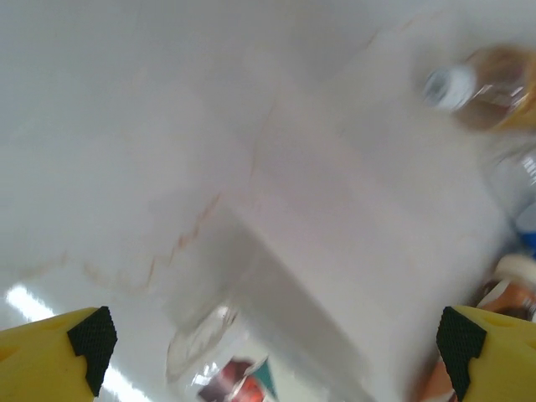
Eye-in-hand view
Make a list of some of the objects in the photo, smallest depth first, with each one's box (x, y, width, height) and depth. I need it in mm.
clear plastic package: [167, 303, 182, 99]; 226 mm
amber bottle with white cap: [424, 45, 112, 86]; 235 mm
orange bottle: [418, 255, 118, 147]; 259 mm
clear plastic bottle: [483, 138, 53, 117]; 260 mm

